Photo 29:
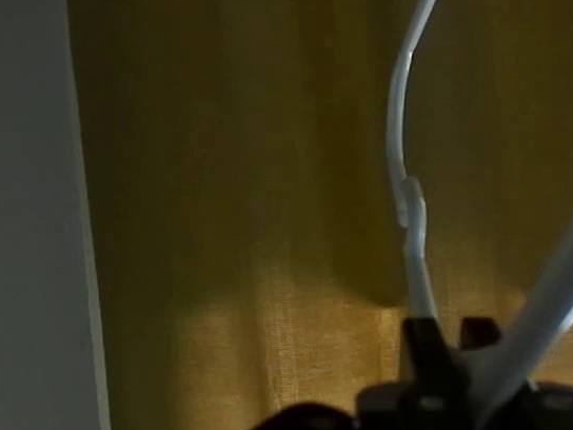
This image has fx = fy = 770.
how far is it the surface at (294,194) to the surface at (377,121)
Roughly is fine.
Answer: 150 millimetres.
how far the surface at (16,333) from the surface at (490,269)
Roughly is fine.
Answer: 814 millimetres.
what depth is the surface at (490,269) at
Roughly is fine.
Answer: 1068 millimetres.
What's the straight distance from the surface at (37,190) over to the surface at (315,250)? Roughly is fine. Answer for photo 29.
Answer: 533 millimetres.
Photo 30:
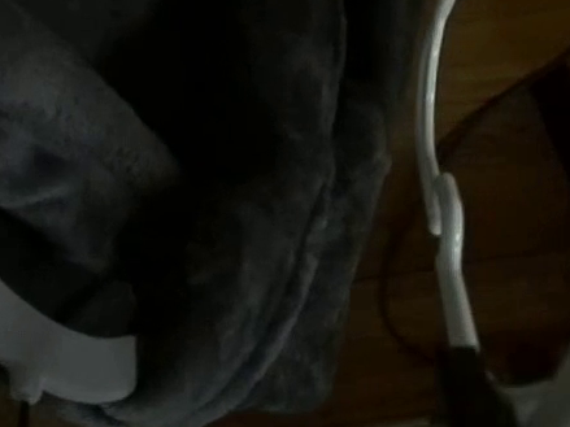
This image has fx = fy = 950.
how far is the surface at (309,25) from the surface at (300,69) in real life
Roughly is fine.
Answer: 38 millimetres.
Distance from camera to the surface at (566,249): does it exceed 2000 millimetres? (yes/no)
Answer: No.
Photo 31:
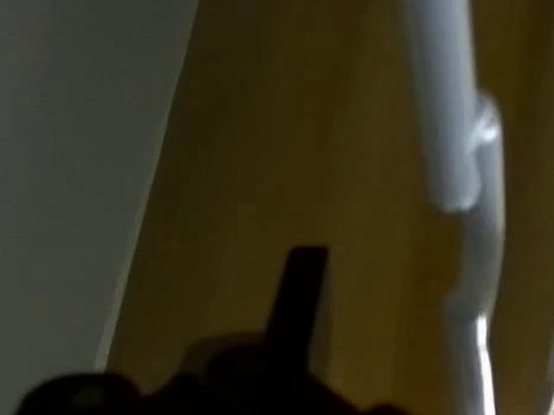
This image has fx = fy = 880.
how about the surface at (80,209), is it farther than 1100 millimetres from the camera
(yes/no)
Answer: Yes.
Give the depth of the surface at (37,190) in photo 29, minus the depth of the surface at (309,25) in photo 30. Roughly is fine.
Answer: 849 millimetres.
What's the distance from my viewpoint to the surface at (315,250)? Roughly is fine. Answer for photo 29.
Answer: 1076 millimetres.
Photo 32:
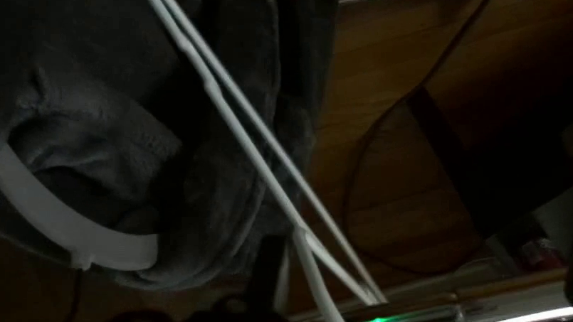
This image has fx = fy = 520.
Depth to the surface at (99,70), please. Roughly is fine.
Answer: 500 millimetres.
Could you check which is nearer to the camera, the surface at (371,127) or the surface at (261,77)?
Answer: The surface at (261,77).
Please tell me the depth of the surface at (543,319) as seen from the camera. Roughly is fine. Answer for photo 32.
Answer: 215 millimetres.
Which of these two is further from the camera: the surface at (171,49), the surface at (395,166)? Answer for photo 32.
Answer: The surface at (395,166).
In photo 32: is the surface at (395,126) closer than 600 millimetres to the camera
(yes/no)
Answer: No.
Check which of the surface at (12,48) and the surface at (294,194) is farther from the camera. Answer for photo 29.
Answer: The surface at (12,48).
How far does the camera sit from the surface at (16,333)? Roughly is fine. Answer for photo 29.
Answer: 1342 millimetres.
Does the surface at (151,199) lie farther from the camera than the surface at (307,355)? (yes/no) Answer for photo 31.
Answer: Yes.
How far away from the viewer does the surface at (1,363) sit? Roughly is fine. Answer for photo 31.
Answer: 1327 millimetres.
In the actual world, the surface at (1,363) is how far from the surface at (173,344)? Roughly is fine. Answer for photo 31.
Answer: 365 millimetres.
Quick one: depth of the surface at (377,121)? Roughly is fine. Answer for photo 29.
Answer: 1059 millimetres.
